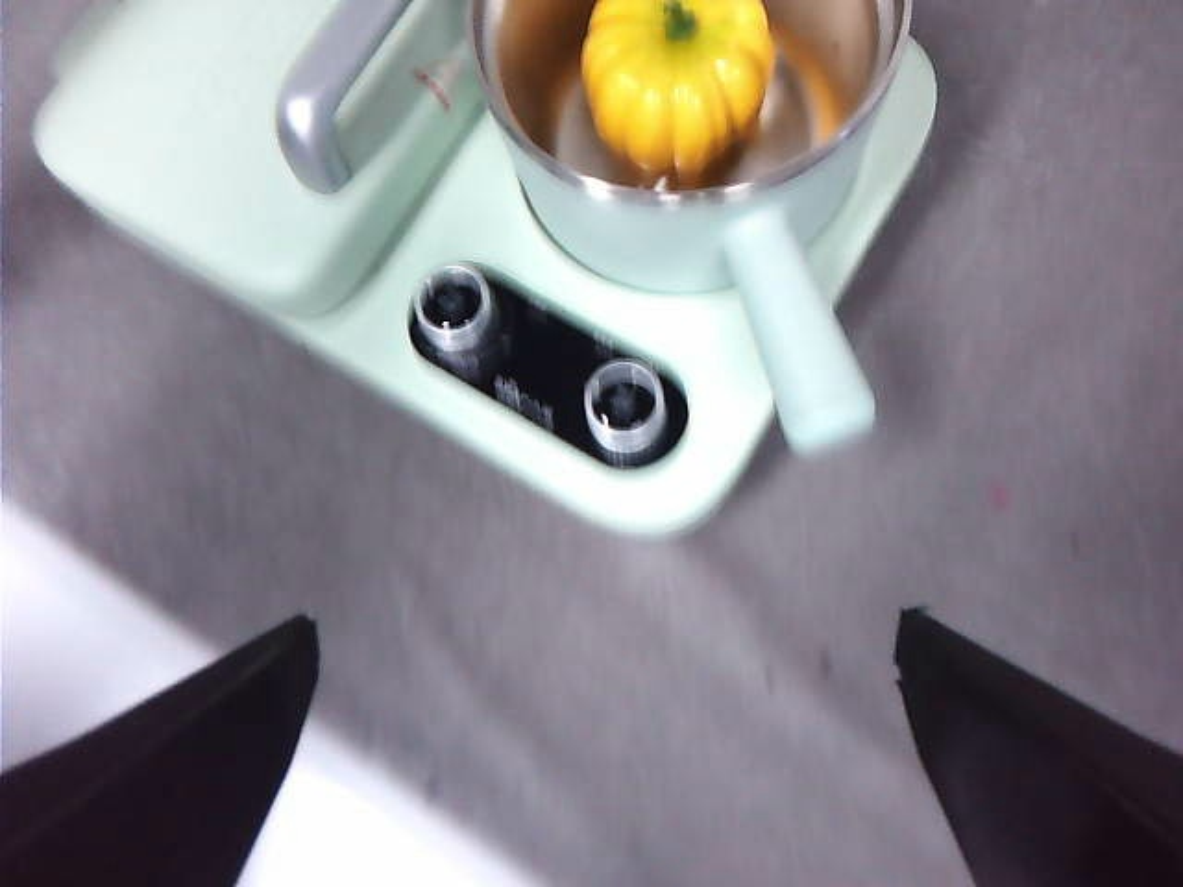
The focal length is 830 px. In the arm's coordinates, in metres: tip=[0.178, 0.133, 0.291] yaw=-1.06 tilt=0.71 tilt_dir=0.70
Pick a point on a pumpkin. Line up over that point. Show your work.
Pumpkin: pixel (679, 78)
Going straight down, the gripper lands at: (698, 694)
Gap right in the picture: about 0.004 m
Gap up in the picture: about 0.230 m
Picture right, in the arm's axes = (cos(yaw), sin(yaw)) = (cos(-1.06), sin(-1.06)) = (0.489, -0.872)
Picture up, in the arm's axes = (-sin(yaw), cos(yaw)) = (0.872, 0.489)
Move = gap right * picture right + gap up * picture up = 0.004 * (0.489, -0.872) + 0.230 * (0.872, 0.489) = (0.203, 0.109) m
Target = tip + move = (0.178, 0.133) + (0.203, 0.109) = (0.381, 0.242) m
Distance to move = sqrt(0.203^2 + 0.109^2) = 0.230 m
Lined up before moving (within 0.02 m)? 0.230 >= 0.02, so no
